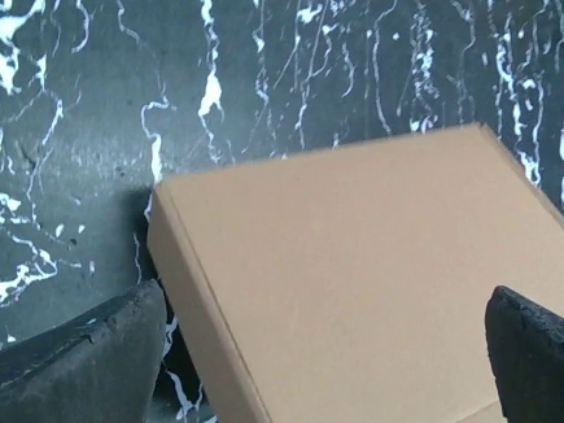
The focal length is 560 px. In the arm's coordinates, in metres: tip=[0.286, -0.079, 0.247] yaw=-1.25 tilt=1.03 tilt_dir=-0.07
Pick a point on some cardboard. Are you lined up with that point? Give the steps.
Cardboard: pixel (336, 252)
Where the gripper would land if it went straight down: (124, 257)
Offset right in the picture ~ 0.096 m
Offset up in the picture ~ 0.005 m
Picture right, in the arm's axes = (cos(yaw), sin(yaw)) = (cos(-1.25), sin(-1.25)) = (0.315, -0.949)
Picture up, in the arm's axes = (-sin(yaw), cos(yaw)) = (0.949, 0.315)
Move = offset right * picture right + offset up * picture up = 0.096 * (0.315, -0.949) + 0.005 * (0.949, 0.315) = (0.035, -0.090) m
Target = tip + move = (0.286, -0.079) + (0.035, -0.090) = (0.321, -0.169) m
Length of the move = sqrt(0.035**2 + (-0.090)**2) = 0.097 m
Lined up (within 0.02 m)? 0.097 >= 0.02, so no
